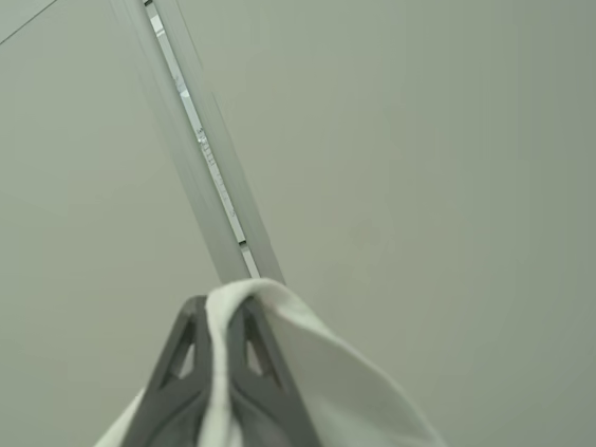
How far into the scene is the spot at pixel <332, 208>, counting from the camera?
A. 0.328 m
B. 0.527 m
B. 0.527 m
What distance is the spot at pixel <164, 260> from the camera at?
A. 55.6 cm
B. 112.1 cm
A. 55.6 cm
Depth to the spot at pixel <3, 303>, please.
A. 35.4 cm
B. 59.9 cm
B. 59.9 cm
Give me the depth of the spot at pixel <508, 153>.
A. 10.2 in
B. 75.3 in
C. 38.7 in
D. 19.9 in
D. 19.9 in
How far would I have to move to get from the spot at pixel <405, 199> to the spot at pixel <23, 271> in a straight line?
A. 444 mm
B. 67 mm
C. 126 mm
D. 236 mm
A. 444 mm
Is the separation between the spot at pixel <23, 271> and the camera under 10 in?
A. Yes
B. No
B. No
